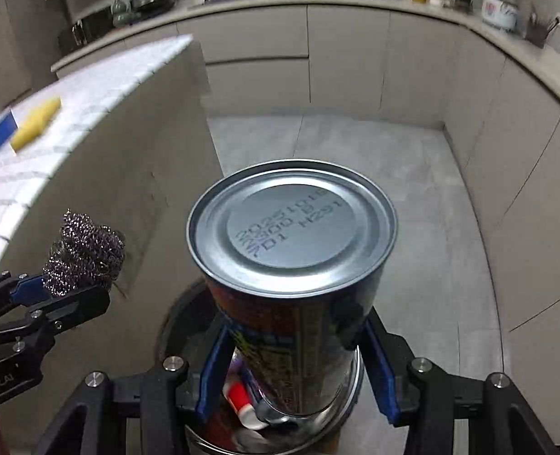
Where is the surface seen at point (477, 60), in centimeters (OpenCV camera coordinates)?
(93.6, -82.7, 91.4)

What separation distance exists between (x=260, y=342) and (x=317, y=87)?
1.743 metres

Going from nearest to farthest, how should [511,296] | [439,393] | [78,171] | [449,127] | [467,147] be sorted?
[439,393]
[78,171]
[511,296]
[467,147]
[449,127]

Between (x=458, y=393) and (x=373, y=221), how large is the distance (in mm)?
58

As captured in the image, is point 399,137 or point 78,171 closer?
point 78,171

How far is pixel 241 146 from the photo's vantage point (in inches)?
63.17

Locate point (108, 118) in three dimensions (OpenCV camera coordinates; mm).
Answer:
(-217, -138, 285)

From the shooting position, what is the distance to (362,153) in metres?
1.471

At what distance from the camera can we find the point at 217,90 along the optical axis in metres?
1.671

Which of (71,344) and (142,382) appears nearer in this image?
(142,382)

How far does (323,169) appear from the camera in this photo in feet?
0.290

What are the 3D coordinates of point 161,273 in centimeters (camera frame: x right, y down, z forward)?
(-22.5, 8.4, 48.7)

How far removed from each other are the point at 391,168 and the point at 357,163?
0.183 m

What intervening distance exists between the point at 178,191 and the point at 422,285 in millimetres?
943

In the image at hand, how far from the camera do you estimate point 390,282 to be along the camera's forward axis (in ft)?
3.329

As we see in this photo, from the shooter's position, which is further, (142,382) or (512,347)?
(512,347)

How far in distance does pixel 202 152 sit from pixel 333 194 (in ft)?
1.942

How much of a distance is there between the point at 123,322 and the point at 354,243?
43.3cm

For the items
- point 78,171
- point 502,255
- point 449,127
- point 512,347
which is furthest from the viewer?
point 449,127

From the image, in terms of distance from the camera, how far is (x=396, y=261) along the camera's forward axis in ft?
3.501

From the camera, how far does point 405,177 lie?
134.4 centimetres

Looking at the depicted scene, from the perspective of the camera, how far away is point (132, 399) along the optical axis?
0.061 metres

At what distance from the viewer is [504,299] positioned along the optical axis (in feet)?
2.632
